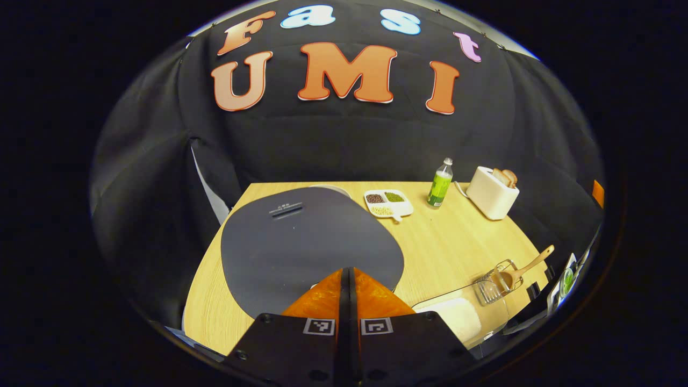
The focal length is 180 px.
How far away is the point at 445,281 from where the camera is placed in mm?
311

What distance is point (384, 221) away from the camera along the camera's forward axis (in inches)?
20.78

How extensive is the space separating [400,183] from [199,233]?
1138 mm

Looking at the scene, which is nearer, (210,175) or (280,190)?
(280,190)

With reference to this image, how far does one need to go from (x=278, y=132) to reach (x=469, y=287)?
892mm

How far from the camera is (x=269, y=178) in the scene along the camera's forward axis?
80.7cm

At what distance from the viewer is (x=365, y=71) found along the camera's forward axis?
1.563 ft

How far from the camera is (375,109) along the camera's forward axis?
1.915 ft

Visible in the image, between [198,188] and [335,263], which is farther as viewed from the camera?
[198,188]

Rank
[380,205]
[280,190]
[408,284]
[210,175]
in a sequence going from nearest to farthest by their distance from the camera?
[408,284] < [380,205] < [280,190] < [210,175]

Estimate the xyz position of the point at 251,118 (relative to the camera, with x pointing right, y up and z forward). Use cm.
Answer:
(-40.4, 38.4, 59.8)

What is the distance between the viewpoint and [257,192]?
0.692m

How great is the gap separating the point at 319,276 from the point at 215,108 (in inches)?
36.41

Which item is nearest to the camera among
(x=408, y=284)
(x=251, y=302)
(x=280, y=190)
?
(x=251, y=302)

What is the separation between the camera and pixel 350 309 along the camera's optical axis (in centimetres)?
8.2

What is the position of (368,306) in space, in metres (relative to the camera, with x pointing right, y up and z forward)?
(0.015, -0.077, 0.085)

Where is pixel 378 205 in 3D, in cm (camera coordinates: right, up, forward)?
(11.8, -3.4, 58.8)

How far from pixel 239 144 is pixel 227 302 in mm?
747

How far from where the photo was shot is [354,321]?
6.9 centimetres

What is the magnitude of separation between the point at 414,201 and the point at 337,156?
381 millimetres

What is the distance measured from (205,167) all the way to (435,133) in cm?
122.0

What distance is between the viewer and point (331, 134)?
0.658 meters

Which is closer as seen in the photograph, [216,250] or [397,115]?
[216,250]
